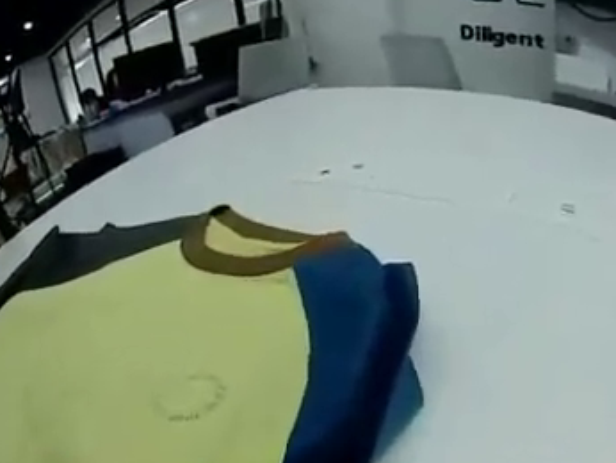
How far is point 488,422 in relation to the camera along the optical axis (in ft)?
0.40

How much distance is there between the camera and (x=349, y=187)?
1.107 ft

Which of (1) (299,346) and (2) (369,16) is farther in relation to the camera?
(2) (369,16)

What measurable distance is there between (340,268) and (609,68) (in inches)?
77.34

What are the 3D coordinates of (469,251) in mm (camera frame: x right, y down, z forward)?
(102, 10, 224)

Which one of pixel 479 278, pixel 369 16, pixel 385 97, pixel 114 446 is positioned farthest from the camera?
pixel 369 16

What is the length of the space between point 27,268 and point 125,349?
0.22 m

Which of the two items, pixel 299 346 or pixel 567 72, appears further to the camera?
pixel 567 72

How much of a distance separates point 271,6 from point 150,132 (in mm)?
1125

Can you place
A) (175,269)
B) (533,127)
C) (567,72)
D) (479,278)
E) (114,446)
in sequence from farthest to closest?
1. (567,72)
2. (533,127)
3. (175,269)
4. (479,278)
5. (114,446)

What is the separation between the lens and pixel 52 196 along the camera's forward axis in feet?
10.98

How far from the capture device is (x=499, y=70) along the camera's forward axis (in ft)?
6.56

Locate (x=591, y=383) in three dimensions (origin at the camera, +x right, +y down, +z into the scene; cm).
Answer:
(12.8, 6.1, 12.3)

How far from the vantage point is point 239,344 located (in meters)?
0.18

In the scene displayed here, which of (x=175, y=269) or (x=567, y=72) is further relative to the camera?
(x=567, y=72)

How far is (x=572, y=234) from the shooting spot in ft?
0.75

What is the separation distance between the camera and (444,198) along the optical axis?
0.963 ft

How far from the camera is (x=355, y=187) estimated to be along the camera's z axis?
33.6 centimetres

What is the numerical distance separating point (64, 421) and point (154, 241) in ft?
0.59

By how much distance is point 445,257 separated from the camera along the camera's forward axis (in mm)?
222

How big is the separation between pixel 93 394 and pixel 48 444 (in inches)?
1.53

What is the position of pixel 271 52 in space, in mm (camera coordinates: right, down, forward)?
(-231, -1096, 2085)
